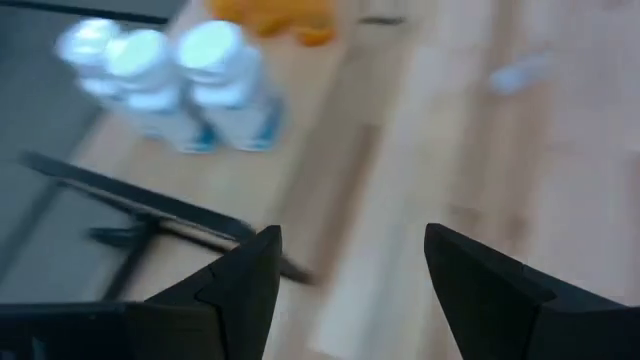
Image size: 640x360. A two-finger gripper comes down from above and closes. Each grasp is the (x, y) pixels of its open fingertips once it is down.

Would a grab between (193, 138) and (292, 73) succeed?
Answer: No

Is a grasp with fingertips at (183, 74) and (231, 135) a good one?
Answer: No

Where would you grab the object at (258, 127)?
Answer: [[180, 110], [279, 54]]

